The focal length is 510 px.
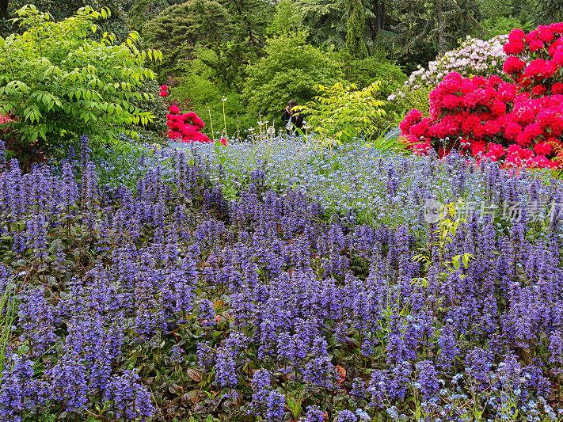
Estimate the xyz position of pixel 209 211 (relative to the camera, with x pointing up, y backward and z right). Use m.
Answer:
(-0.01, -5.73, -0.81)

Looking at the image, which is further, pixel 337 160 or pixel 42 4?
pixel 42 4

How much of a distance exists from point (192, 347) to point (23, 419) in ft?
3.63

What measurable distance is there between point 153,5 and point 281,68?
75.0 ft

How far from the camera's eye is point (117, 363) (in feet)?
10.6

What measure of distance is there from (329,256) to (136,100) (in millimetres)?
9553

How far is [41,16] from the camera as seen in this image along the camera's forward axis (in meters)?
6.14

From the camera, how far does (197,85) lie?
1919 centimetres

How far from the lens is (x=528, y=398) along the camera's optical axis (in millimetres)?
3094

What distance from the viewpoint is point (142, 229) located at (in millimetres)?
5054

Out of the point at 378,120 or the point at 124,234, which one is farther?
the point at 378,120

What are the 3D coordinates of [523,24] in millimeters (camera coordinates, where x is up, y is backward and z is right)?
(9874, -27049, 12815)

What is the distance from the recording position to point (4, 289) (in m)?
3.90

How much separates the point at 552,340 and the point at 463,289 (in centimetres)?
72

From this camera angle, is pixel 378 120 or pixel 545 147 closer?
pixel 545 147

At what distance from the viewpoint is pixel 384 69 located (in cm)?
2002

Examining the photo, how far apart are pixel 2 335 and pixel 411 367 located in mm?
2591

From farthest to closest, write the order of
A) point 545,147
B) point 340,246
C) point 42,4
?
1. point 42,4
2. point 545,147
3. point 340,246

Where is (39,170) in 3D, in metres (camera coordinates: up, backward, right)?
(0.41, -5.24, -2.49)

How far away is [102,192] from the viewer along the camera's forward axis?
18.0 ft

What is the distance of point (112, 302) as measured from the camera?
362 cm

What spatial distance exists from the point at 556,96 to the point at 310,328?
683 cm

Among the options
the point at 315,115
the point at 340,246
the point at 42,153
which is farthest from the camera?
the point at 315,115
